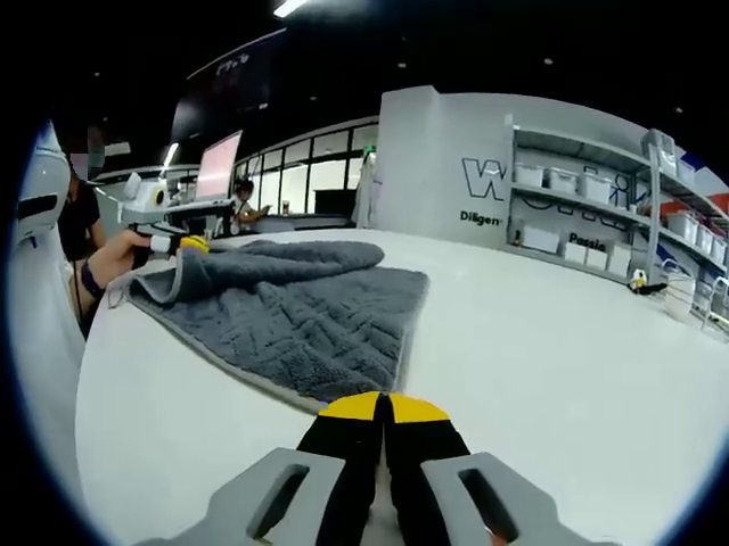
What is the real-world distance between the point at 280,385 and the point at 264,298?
116mm

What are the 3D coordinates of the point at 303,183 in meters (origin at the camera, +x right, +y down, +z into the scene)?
(-1.501, -2.066, 4.435)

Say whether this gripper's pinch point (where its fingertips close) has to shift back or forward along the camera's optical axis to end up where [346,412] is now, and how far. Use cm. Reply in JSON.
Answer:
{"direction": "back", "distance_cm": 4.1}

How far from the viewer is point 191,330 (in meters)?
0.156

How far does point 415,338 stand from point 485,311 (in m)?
0.121

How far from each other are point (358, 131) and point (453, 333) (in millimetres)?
4287

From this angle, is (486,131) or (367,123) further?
(367,123)

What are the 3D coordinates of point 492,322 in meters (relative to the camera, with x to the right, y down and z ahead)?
(0.126, 0.041, 0.241)

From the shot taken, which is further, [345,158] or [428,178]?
[345,158]

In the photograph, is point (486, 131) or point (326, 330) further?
point (486, 131)

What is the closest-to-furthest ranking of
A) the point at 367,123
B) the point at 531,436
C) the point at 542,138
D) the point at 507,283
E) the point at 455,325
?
the point at 531,436
the point at 455,325
the point at 507,283
the point at 542,138
the point at 367,123

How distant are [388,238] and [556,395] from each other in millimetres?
853

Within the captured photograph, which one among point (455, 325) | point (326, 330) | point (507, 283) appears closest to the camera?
point (326, 330)

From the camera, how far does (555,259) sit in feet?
5.667

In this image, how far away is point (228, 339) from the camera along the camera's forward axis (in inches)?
6.01

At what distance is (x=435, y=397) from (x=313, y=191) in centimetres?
477.6

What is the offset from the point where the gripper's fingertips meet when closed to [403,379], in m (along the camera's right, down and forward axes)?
(0.006, 0.005, 0.019)

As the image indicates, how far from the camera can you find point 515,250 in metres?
1.915

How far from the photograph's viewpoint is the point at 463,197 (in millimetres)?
2473

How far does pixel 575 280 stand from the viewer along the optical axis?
52.6 cm

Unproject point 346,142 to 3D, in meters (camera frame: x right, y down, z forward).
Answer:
(-0.540, -2.514, 3.696)

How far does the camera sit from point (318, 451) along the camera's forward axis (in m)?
0.063

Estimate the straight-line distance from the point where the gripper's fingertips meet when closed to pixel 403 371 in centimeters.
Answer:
2.8

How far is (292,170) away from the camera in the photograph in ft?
14.917

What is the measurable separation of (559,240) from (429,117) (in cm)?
199.1

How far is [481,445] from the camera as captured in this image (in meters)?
0.093

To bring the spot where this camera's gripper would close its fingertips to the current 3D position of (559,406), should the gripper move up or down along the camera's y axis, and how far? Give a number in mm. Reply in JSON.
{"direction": "down", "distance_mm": 25}
